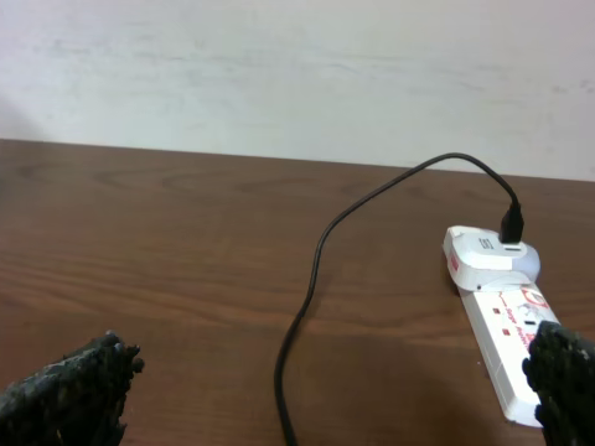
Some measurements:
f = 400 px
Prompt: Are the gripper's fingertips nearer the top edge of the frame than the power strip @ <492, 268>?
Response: No.

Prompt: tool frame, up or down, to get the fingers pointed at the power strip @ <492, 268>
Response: Down.

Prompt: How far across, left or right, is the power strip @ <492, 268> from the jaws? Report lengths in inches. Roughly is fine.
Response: 5 in right.

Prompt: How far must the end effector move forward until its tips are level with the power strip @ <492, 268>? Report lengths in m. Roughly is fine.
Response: About 0.20 m.

